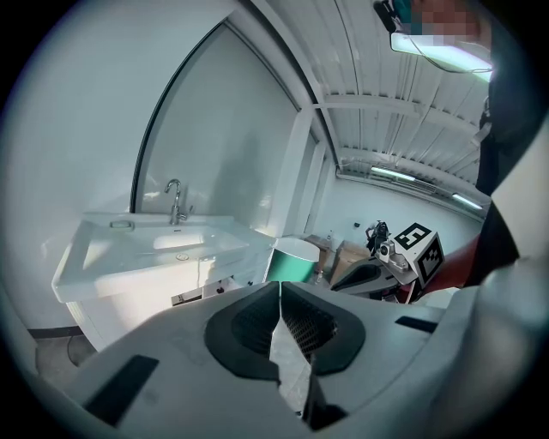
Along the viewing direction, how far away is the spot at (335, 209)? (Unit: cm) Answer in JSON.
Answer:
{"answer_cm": 413.0}
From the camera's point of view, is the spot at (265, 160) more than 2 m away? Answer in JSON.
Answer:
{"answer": false}
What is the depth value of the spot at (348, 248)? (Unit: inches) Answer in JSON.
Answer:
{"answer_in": 84.1}
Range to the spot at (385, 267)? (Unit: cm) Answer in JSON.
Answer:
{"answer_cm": 18.1}
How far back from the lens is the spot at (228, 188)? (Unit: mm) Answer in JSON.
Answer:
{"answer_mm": 1088}
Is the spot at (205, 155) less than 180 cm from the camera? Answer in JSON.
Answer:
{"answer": true}
